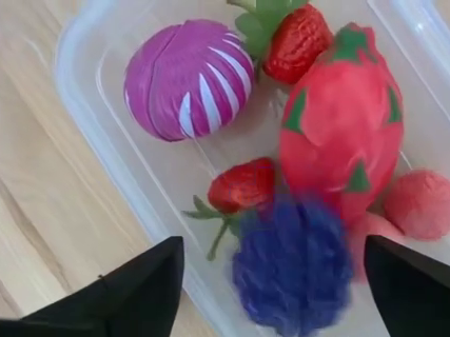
Which piece, left or right, would the small strawberry seen at <282, 26> land in if the picture were sliced top to bottom at a point between the magenta ball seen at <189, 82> and the small strawberry seen at <282, 26>?
(A) left (B) right
(B)
If you listed the objects in the order a Hebrew reader scans a line, which comes first, the magenta ball or the small strawberry seen at <282, 26>?
(A) the magenta ball (B) the small strawberry
(B)
Trimming the image from the top edge downward, which of the small strawberry seen at <282, 26> or the magenta ball stays visible longer?
(A) the magenta ball (B) the small strawberry
(A)
After rotating the image 180 degrees, would the small strawberry seen at <282, 26> be shown lower than the magenta ball?
(A) no (B) yes
(B)
